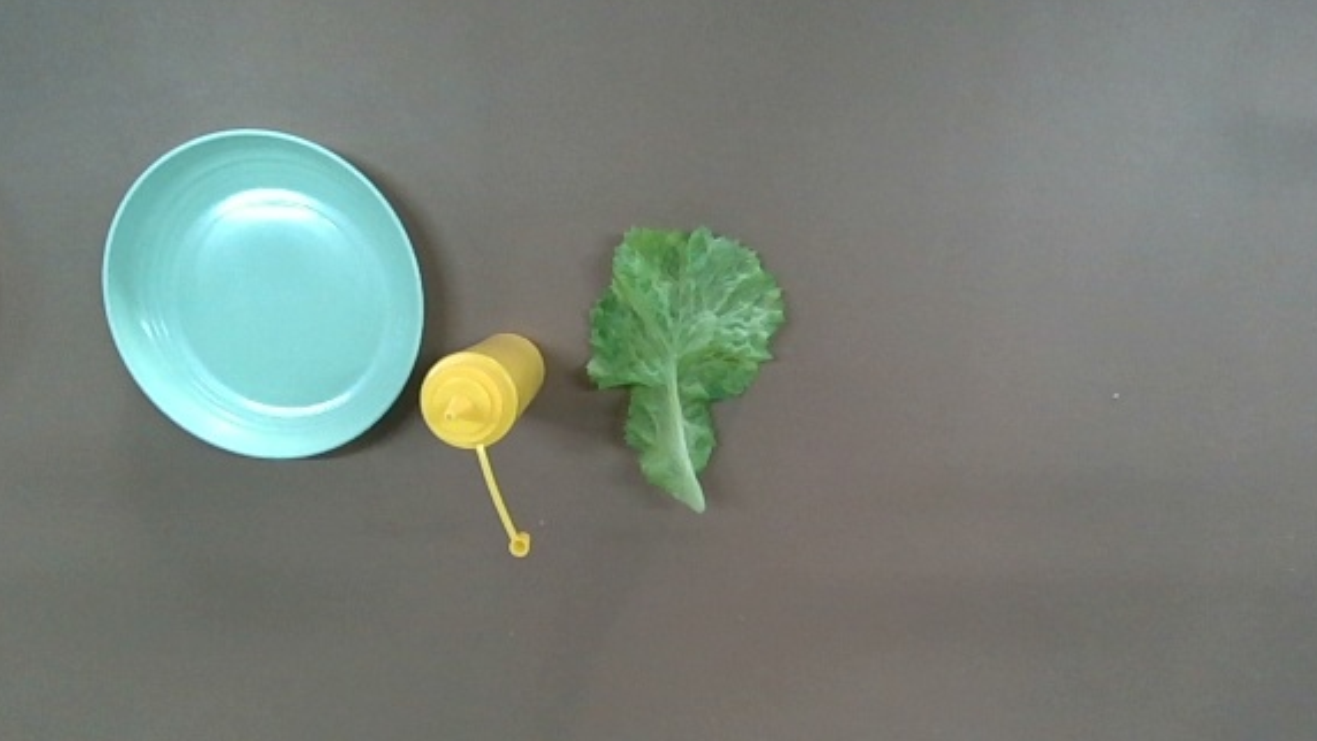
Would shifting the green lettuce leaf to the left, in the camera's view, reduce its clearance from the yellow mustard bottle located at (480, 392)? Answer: yes
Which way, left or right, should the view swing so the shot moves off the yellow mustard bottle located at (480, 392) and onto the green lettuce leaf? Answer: right
